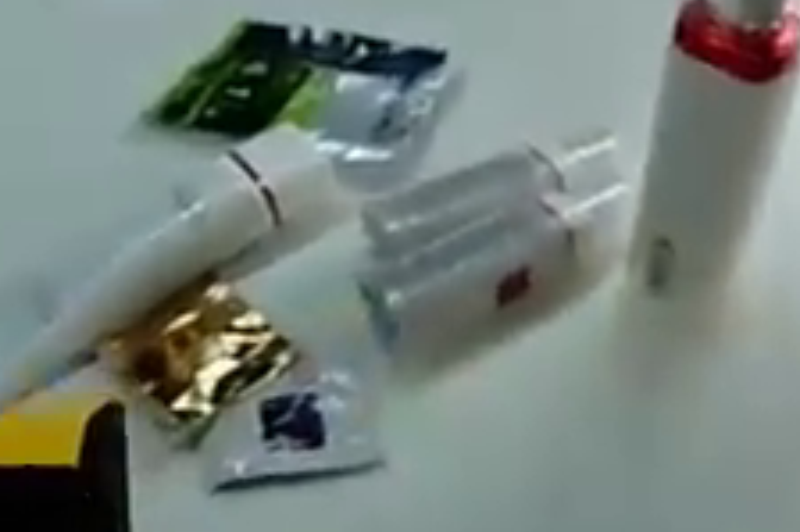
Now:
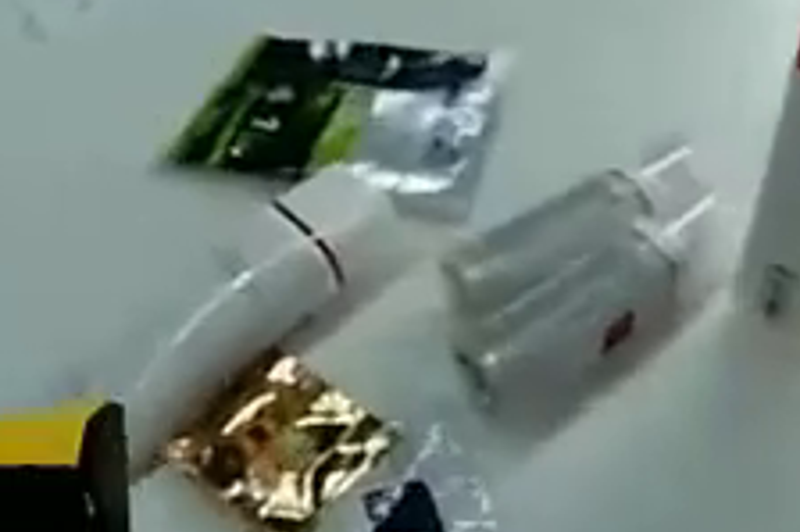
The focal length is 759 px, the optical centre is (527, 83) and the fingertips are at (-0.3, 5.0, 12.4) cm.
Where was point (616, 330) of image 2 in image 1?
[511, 282]
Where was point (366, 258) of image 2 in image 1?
[301, 205]
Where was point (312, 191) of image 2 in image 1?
[263, 144]
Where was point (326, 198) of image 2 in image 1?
[274, 150]
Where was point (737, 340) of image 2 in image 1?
[627, 308]
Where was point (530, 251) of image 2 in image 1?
[443, 210]
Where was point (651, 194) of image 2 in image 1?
[565, 173]
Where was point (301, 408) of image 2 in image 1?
[223, 324]
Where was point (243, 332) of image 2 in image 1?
[182, 255]
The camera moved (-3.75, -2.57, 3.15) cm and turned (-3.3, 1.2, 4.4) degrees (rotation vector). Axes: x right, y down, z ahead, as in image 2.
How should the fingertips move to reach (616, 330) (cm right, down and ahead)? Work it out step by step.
Match in image 1: (511, 282)
Lens distortion: small
Without the rotation = (511, 282) rotated by (3.3, -1.2, -4.4) degrees = (509, 237)
Shift in x = 509 - 616 = -107 px
Pixels from centre = 509 - 527 = -18 px
Depth = (focal length × move right - pixels from centre × move ahead) / shift = (759 × (-3.75) - (-18) × 3.15) / (-107) = (-2846.25 - (-56.7)) / (-107) = -2789.55 / (-107) = 26.1 cm
Right of the camera ≈ 3.2 cm
Down from the camera ≈ 8.9 cm
Offset = (right, down, depth) - fingertips = (3.2, 8.9, 26.1) - (-0.3, 5.0, 12.4) = (3.5, 3.9, 13.7) cm
Between the fingers? no
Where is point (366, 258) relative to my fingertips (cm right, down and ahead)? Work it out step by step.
Match in image 1: (301, 205)
Lens distortion: small
Without the rotation = (301, 205) rotated by (3.3, -1.2, -4.4) degrees = (294, 179)
Shift in y = 179 - 258 = -79 px
Pixels from centre = 179 - 83 = 96 px
Depth = (focal length × move down - pixels from centre × move ahead) / shift = (759 × (-2.57) - 96 × 3.15) / (-79) = (-1950.63 - 302.4) / (-79) = -2253.03 / (-79) = 28.5 cm
Right of the camera ≈ -6.3 cm
Down from the camera ≈ 6.8 cm
Offset = (right, down, depth) - fingertips = (-6.3, 6.8, 28.5) - (-0.3, 5.0, 12.4) = (-6.0, 1.8, 16.1) cm
Between the fingers? no
